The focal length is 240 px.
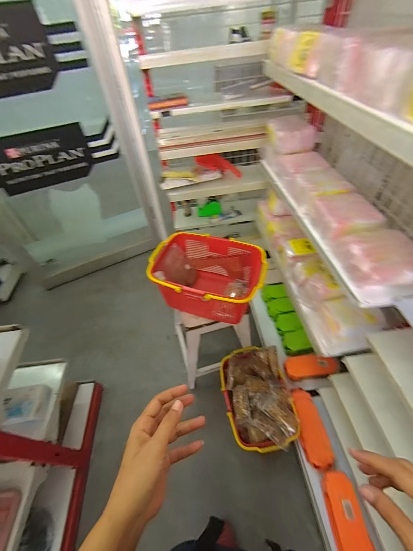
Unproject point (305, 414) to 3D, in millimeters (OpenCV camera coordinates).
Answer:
(464, 651, 1125)

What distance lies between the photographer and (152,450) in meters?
0.268

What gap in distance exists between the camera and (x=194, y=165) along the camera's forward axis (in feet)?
5.131

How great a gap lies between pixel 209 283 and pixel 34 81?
1.401 meters

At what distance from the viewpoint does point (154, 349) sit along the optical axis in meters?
1.665

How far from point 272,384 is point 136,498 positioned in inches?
39.70

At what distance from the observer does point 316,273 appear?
0.963 m

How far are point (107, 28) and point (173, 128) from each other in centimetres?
52.3

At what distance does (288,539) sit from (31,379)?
1298mm

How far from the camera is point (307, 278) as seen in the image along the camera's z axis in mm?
1009

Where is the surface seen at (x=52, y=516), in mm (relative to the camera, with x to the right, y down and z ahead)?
(-646, 1008, 1003)

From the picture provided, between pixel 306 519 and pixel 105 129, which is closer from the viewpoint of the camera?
pixel 306 519

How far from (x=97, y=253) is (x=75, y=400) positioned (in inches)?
49.68

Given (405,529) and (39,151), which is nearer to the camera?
(405,529)

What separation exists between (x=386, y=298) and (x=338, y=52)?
619 mm

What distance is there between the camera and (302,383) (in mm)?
1244

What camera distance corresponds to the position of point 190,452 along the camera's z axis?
31.7 cm

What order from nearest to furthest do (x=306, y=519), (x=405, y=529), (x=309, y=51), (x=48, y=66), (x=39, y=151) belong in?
(x=405, y=529) < (x=309, y=51) < (x=306, y=519) < (x=48, y=66) < (x=39, y=151)

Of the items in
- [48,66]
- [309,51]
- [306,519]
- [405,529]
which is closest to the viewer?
[405,529]

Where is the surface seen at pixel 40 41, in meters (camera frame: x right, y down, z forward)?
(-0.799, -1.127, 1.152)

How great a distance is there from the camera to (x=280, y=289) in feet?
4.953

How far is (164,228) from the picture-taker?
2.137m
